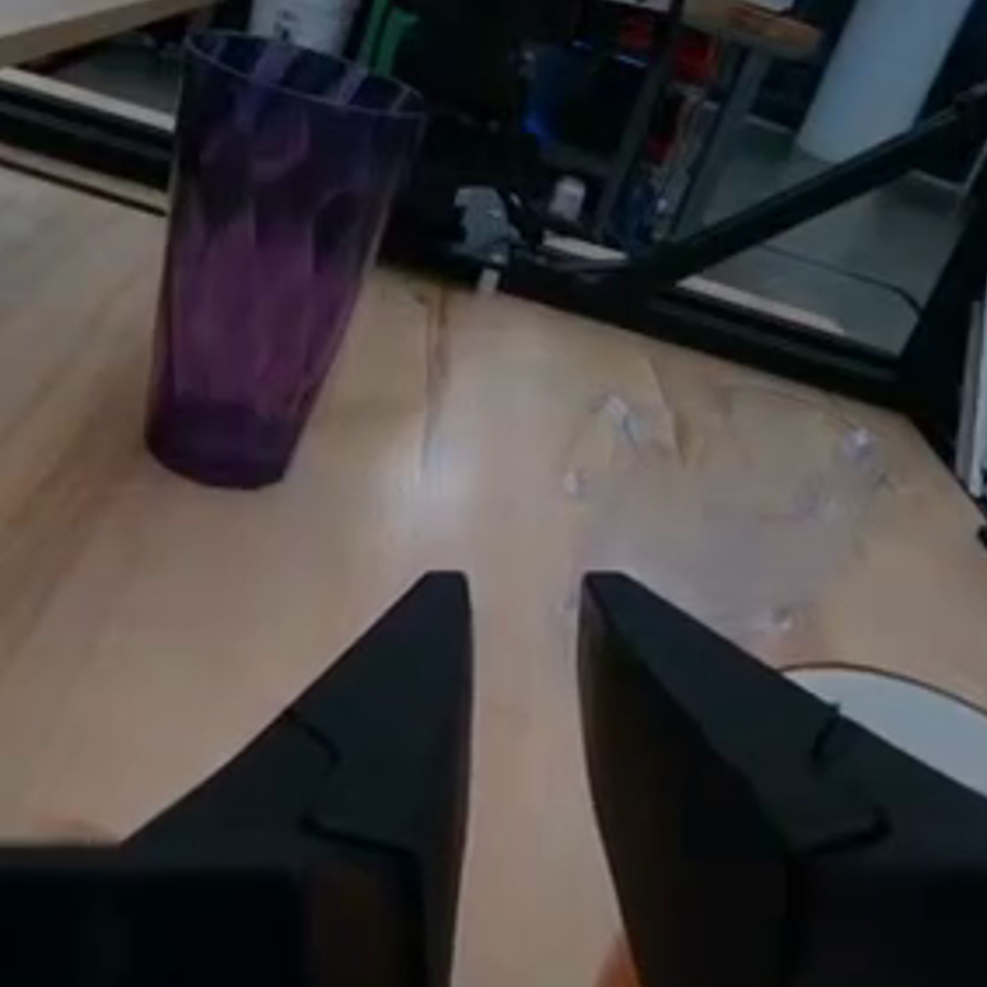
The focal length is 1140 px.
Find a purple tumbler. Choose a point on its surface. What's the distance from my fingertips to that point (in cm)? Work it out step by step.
Where the fingertips would meet: at (536, 636), depth ≈ 11.0 cm
Purple tumbler: at (295, 127), depth ≈ 37.1 cm
Ahead = object depth - fingertip depth = 37.1 - 11.0 = 26.1 cm
Right of the fingertips ≈ -5.5 cm
Down from the fingertips ≈ -12.1 cm
Distance = sqrt(ahead^2 + right^2 + down^2) = sqrt(26.1^2 + (-5.5)^2 + (-12.1)^2) = 29.3 cm
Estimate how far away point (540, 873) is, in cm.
32.0
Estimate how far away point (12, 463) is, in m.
0.414
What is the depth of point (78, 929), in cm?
3.5
